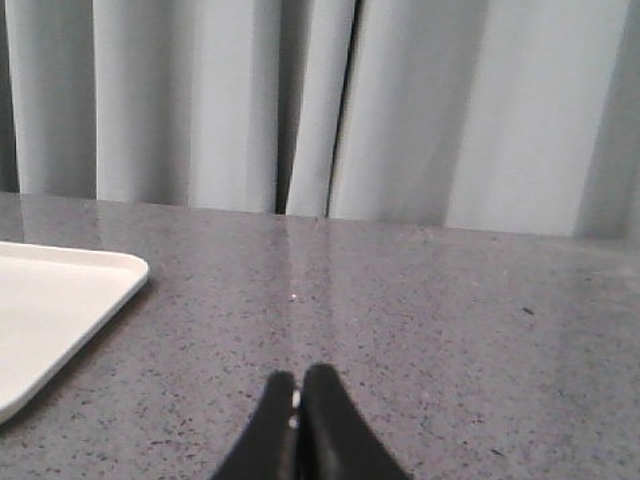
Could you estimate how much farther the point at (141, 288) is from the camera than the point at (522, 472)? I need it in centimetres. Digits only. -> 17
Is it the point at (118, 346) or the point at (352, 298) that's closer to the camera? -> point at (118, 346)
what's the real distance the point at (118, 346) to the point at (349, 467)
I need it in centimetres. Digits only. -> 32
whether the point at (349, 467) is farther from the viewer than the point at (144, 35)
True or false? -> false
